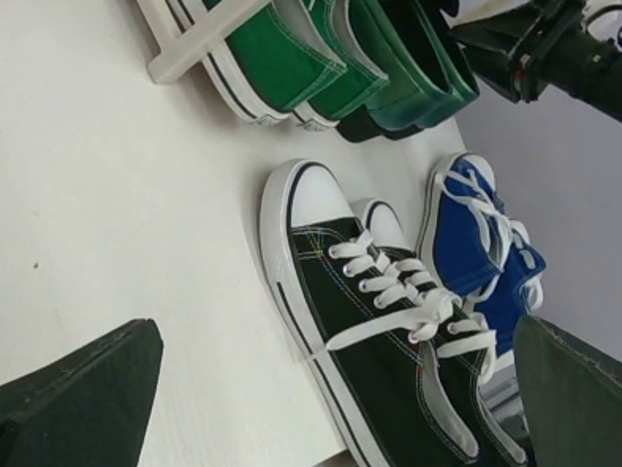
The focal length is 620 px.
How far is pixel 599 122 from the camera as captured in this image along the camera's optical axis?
81.3 centimetres

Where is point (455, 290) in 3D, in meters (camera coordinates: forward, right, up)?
(0.606, 0.143, -0.057)

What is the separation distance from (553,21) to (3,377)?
51.9 cm

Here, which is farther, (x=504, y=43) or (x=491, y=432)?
(x=504, y=43)

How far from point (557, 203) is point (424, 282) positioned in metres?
0.435

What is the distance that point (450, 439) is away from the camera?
428 mm

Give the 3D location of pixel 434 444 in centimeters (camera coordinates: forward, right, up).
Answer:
(42.7, 8.7, -14.8)

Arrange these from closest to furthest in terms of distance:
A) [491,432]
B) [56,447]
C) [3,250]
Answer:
[56,447]
[3,250]
[491,432]

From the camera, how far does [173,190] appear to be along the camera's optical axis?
0.411 metres

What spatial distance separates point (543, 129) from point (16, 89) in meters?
0.708

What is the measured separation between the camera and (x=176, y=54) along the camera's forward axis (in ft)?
1.372

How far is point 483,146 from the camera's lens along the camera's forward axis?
909 mm

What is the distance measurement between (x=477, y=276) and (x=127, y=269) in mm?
354

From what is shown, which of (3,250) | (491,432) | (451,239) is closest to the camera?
(3,250)

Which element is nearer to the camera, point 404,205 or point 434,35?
point 434,35

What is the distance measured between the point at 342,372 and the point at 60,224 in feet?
0.693

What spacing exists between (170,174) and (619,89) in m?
0.384

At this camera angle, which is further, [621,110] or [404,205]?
[404,205]

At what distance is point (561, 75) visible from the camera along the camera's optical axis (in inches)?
21.89

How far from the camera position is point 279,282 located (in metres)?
0.439

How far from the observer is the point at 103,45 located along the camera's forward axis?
0.409m

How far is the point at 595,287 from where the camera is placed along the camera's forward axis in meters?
0.821

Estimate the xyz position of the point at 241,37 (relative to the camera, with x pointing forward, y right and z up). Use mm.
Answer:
(416, -46, 130)
